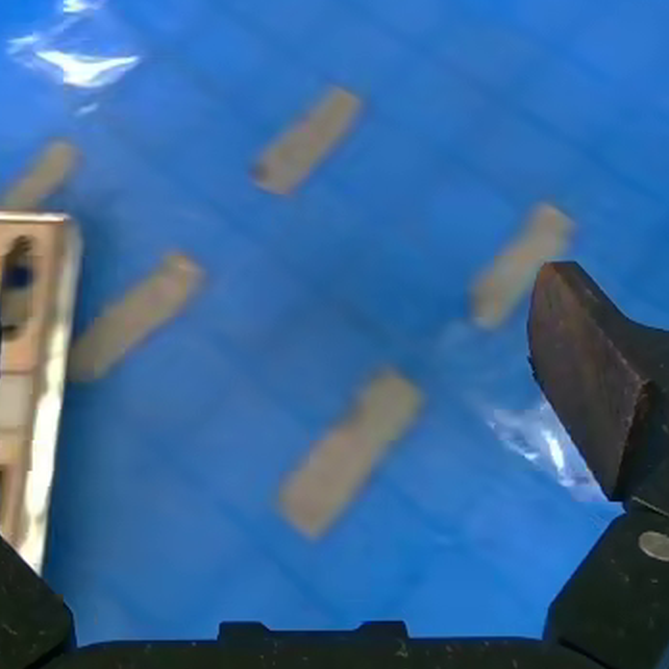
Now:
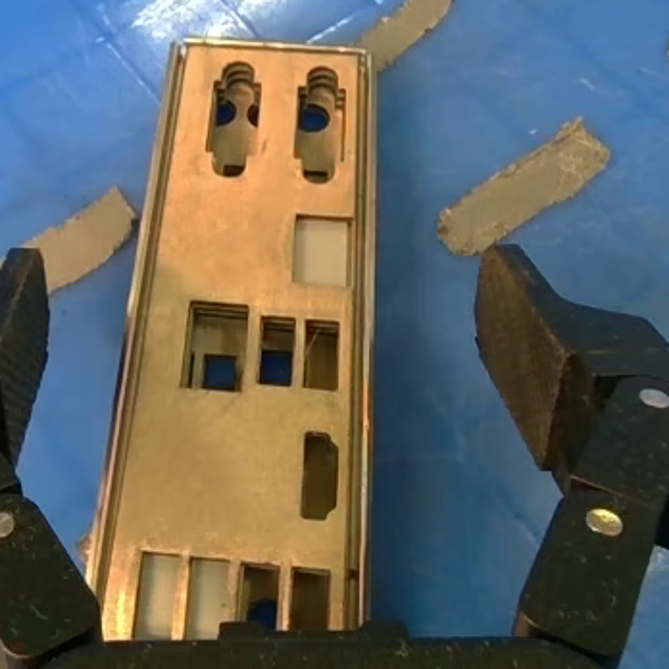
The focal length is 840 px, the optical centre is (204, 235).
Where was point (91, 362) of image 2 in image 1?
out of view
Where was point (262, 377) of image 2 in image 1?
out of view
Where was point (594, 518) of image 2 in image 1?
on the gripper
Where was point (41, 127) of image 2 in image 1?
out of view
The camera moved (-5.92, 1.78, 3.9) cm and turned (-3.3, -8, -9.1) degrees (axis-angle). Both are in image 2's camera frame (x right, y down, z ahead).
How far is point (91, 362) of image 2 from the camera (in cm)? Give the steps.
Same point in image 1: out of view, so can't triangulate
Depth: about 16.6 cm
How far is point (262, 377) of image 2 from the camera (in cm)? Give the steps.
Same point in image 1: out of view, so can't triangulate
Depth: about 15.6 cm
